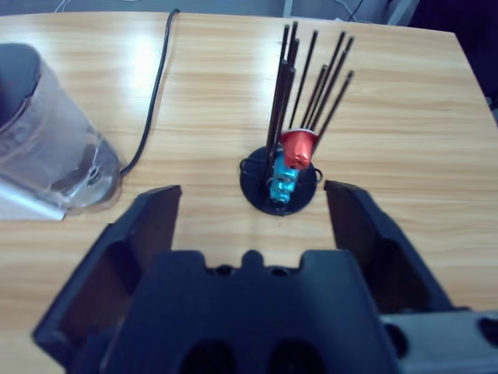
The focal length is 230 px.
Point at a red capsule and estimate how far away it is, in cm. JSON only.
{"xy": [298, 147], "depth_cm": 19.5}
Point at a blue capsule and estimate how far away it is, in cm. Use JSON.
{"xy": [280, 185], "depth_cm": 25.8}
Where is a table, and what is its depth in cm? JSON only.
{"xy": [405, 101], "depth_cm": 39.9}
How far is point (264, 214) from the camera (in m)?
0.315
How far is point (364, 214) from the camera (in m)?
0.090
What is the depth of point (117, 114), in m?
0.360
